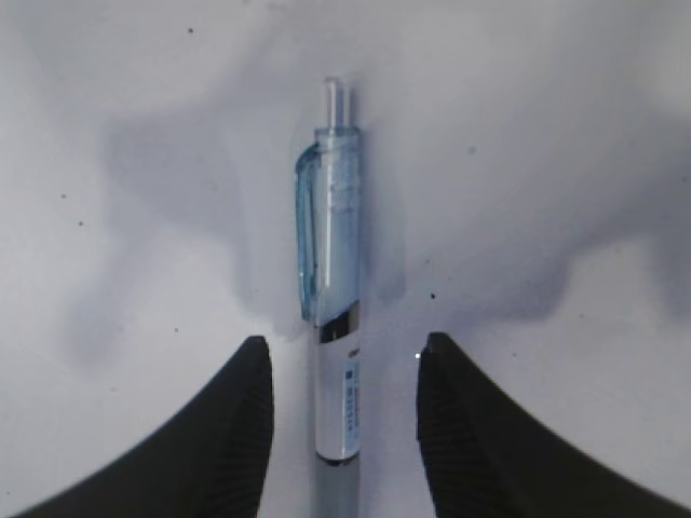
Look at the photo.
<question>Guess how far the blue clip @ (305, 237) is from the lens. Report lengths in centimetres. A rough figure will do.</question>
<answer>13 cm.</answer>
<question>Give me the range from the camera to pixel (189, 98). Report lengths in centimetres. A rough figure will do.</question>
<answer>13 cm.</answer>
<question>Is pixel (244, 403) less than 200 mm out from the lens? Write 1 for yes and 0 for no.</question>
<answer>1</answer>
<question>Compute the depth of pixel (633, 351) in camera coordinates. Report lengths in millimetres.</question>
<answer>139 mm.</answer>
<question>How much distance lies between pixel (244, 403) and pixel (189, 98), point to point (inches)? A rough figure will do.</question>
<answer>3 in.</answer>
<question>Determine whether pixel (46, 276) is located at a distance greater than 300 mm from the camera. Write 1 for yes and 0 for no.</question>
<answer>0</answer>
